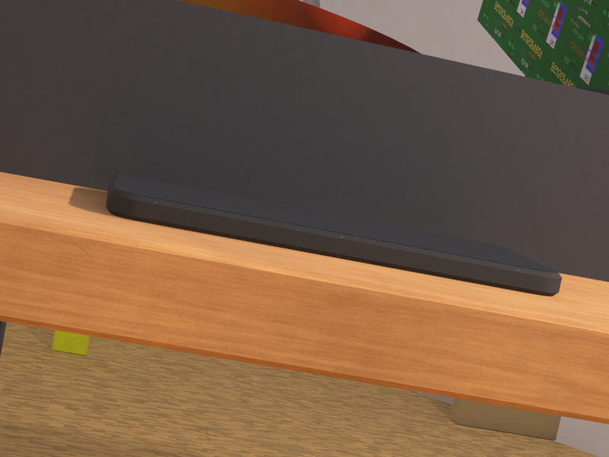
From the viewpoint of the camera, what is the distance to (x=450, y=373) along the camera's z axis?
36.4 cm

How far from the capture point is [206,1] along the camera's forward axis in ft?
1.916

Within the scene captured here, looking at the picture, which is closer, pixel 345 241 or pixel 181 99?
pixel 345 241

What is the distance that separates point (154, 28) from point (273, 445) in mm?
2597

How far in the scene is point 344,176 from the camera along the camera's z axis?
0.487 metres

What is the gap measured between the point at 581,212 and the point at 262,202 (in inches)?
5.51

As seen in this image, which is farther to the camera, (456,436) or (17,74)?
(456,436)

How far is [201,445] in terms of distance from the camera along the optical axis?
112.70 inches

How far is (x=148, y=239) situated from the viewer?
0.354 meters

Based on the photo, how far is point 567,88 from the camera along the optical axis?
1.647ft

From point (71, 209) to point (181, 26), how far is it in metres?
0.108

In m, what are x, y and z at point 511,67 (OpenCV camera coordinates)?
(0.631, -0.490, 3.790)

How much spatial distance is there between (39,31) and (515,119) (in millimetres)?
189

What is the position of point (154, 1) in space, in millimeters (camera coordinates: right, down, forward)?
(-56, -84, 463)

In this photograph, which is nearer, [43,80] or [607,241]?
[43,80]

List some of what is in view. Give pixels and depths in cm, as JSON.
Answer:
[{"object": "phone", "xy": [326, 234], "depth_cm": 40.0}]

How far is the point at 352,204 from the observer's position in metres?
0.489

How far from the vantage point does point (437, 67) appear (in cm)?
48.9
